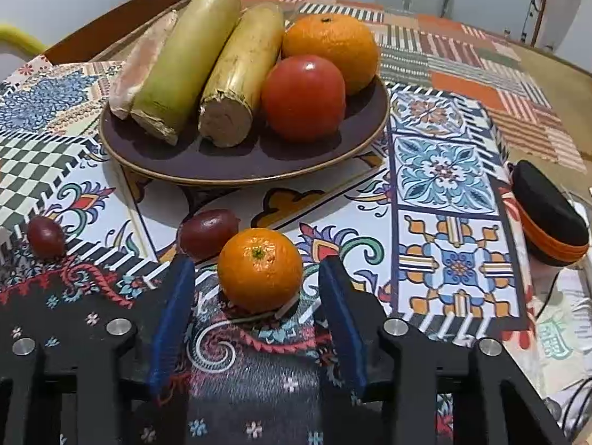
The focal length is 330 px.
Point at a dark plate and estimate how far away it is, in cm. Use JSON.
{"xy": [264, 156], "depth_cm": 18.0}
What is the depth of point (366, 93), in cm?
21.0
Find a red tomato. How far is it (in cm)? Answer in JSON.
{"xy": [303, 96], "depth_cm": 16.1}
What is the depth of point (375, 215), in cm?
16.2
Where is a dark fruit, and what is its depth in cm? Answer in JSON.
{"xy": [45, 236], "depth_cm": 14.4}
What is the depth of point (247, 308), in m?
0.122
